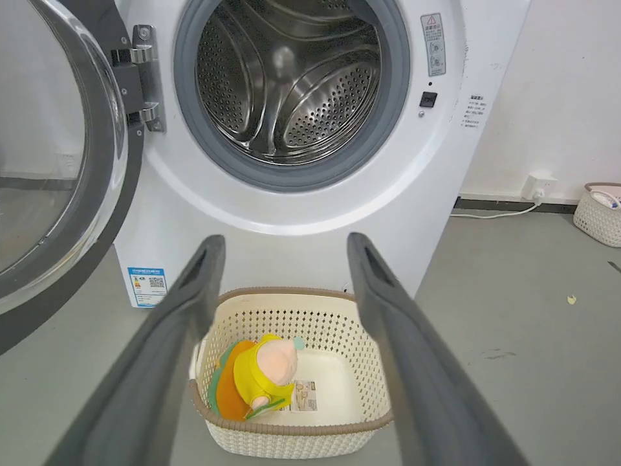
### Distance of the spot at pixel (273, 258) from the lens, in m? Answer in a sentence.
The spot at pixel (273, 258) has a depth from the camera of 0.601 m.

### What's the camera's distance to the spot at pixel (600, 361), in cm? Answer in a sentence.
The spot at pixel (600, 361) appears at a camera distance of 71.4 cm.

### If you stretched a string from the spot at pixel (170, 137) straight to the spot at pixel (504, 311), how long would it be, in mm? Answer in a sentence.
The distance separating the spot at pixel (170, 137) and the spot at pixel (504, 311) is roughly 861 mm.

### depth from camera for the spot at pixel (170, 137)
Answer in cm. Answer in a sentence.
The distance from the camera to the spot at pixel (170, 137) is 47.4 cm.

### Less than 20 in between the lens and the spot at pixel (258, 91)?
No

